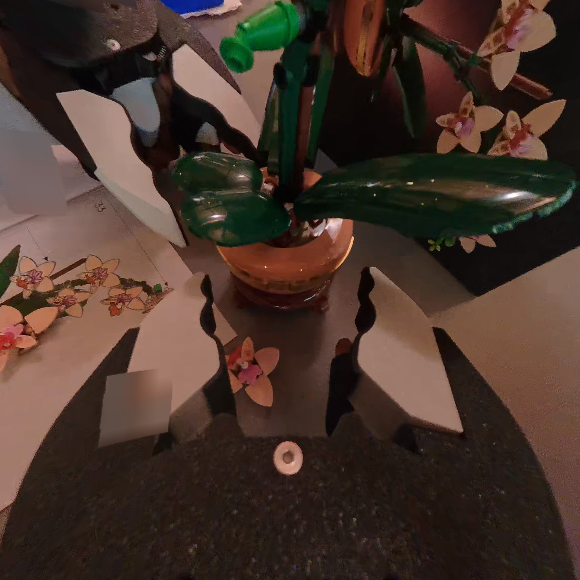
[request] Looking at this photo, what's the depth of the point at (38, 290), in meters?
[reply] It's 0.185 meters away.
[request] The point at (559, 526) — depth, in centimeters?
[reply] Somewhere near 4.4 centimeters.
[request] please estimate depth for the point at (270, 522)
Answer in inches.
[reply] I'd estimate 1.6 inches.
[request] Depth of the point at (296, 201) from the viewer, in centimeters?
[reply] Roughly 10.5 centimeters from the viewpoint.
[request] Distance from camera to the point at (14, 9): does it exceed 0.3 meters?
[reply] no
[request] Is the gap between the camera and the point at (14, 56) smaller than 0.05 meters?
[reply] no
